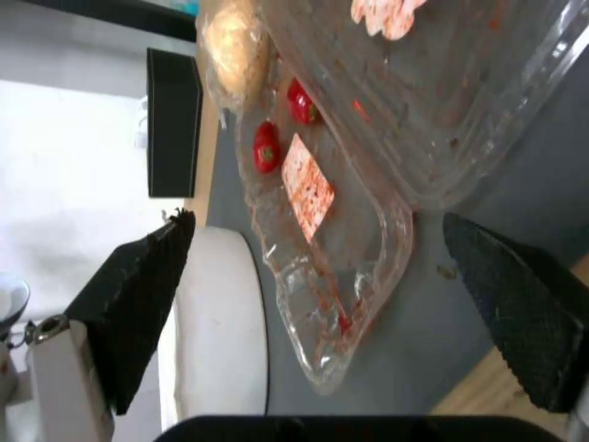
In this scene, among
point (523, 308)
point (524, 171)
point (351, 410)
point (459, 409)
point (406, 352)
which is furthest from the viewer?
point (351, 410)

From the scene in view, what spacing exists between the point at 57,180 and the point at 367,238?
762 mm

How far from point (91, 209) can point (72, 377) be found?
2.670 feet

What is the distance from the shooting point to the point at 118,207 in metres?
0.755

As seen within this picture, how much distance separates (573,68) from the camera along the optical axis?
9.2 centimetres

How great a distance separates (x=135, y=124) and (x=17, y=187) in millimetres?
298

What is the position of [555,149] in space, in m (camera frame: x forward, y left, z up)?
(0.097, -0.085, 0.017)

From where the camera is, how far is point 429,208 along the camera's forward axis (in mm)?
138

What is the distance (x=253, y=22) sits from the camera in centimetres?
26.8

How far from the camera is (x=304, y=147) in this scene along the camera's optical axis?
0.221 meters

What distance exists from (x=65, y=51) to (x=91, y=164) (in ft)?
0.644

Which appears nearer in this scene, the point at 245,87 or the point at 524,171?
the point at 524,171

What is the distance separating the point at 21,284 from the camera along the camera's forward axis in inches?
26.42

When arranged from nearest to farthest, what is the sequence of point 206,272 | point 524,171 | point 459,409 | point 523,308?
point 523,308 < point 524,171 < point 459,409 < point 206,272

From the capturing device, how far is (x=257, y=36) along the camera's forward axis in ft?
0.888

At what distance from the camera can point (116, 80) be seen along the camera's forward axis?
68.0 centimetres

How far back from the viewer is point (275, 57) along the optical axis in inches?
10.90

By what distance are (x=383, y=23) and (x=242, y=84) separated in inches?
6.69

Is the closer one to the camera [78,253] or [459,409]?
[459,409]

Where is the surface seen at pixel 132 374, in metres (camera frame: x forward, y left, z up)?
(0.079, 0.044, -0.031)

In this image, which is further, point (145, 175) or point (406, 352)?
point (145, 175)

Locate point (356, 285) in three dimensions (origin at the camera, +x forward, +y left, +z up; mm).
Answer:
(179, -37, -30)

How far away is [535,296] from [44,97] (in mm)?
770
